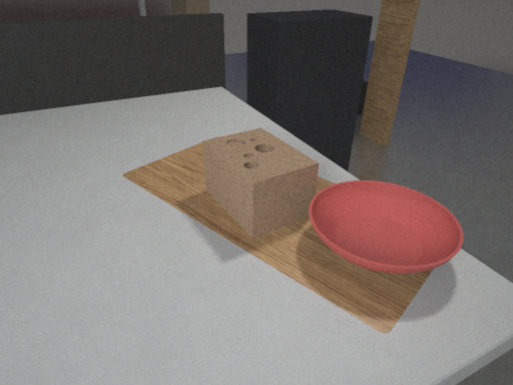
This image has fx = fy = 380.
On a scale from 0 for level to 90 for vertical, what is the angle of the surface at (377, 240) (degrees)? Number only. 0
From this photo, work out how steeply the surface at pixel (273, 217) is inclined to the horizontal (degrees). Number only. 90
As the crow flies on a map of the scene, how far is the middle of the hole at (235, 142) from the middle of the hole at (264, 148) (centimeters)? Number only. 4.1
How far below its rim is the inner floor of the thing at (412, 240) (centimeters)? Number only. 3.3
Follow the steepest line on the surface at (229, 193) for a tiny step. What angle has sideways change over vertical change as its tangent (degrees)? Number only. 0
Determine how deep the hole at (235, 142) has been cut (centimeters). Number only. 0.3
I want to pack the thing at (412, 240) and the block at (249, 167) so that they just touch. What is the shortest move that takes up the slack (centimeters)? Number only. 0.7
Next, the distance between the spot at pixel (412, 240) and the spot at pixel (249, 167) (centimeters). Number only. 21.1
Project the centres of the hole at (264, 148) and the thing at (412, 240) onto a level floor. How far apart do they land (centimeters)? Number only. 16.6
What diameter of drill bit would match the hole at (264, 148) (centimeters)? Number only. 2.5
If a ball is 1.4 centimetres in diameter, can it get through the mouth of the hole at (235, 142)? yes
